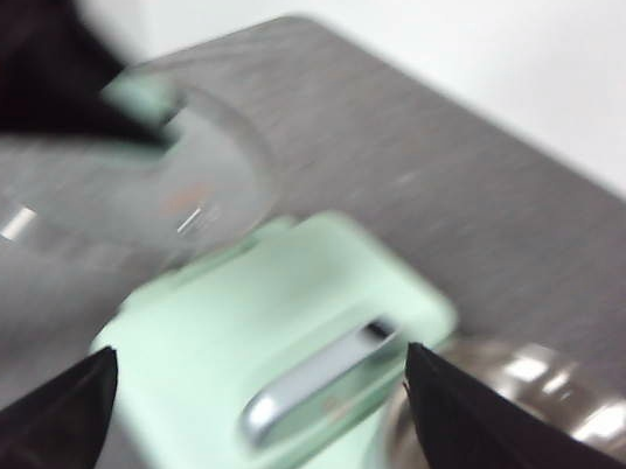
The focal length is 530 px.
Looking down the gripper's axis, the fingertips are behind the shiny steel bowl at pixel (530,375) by eighteen centimetres.
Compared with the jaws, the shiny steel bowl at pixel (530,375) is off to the right.
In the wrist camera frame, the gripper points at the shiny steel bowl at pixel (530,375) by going down.
